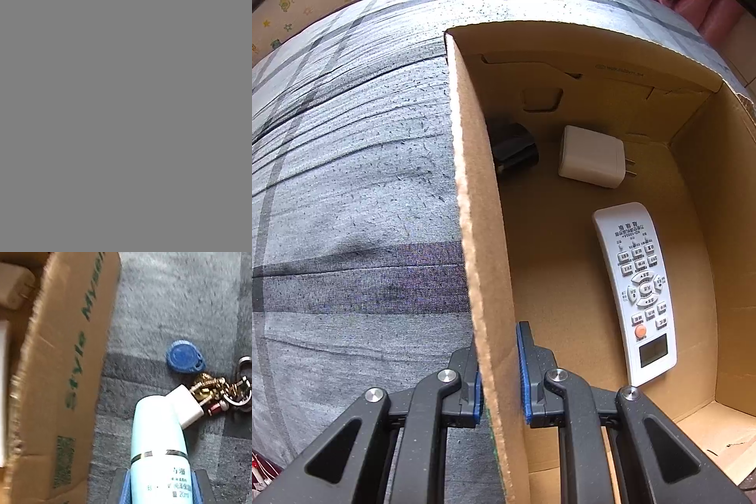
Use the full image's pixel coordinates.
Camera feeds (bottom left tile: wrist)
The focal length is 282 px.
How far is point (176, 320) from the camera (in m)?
0.24
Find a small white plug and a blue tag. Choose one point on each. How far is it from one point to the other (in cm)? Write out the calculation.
Small white plug: at (186, 405), depth ≈ 20.9 cm
Blue tag: at (185, 357), depth ≈ 22.8 cm
Offset in the image plane ≈ 3.9 cm
Depth offset = 22.8 − 20.9 = 1.9 cm
Total distance = √(offset in the image plane² + depth offset²) = √(3.9² + 1.9²) = 4.3 cm
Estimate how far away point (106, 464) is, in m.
0.22
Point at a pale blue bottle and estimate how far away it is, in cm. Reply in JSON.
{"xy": [162, 486], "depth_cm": 10.6}
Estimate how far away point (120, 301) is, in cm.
24.5
